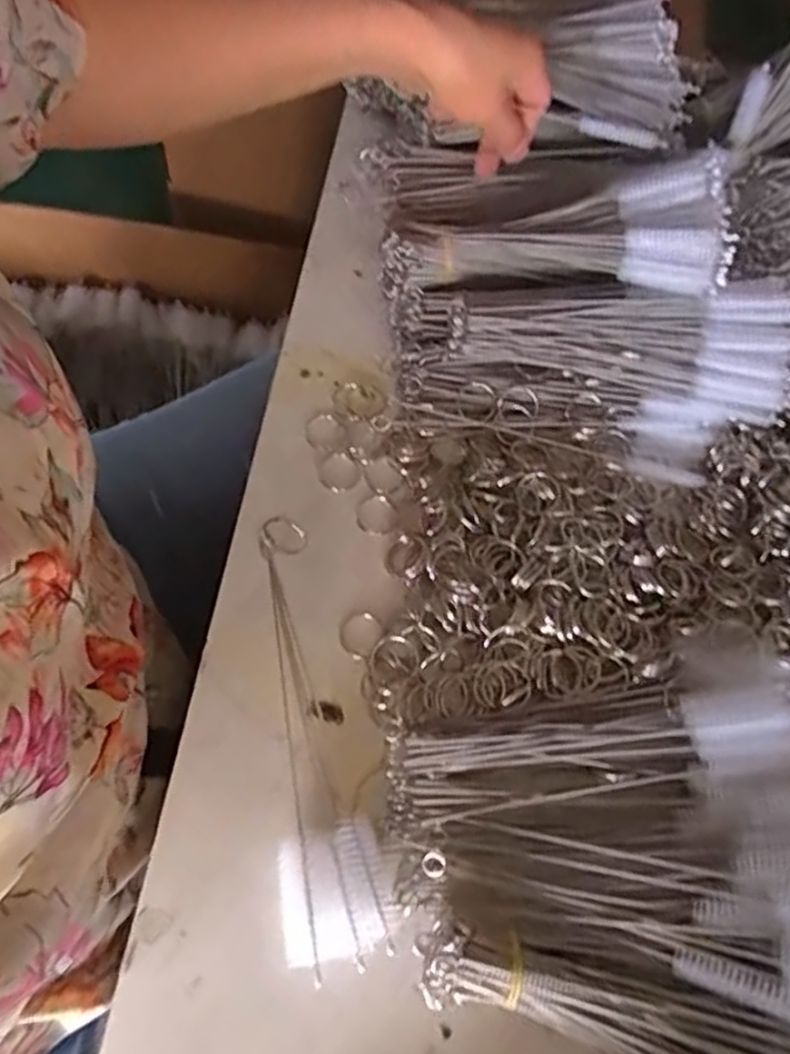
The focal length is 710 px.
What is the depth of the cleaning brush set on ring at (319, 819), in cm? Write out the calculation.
Edge pixels: (275, 517), (319, 986)
Actual size ≈ 22.8 cm
Size in the image = √((319 - 275)² + (986 - 517)²) = 471 px
Depth = focal length · actual size / size in the image = 710 · 22.8 / 471 = 34.4 cm
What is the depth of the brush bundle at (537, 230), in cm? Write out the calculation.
Edge pixels: (389, 221), (727, 221)
Actual size ≈ 21.3 cm
Size in the image = 727 - 389 = 338 px
Depth = focal length · actual size / size in the image = 710 · 21.3 / 338 = 44.7 cm
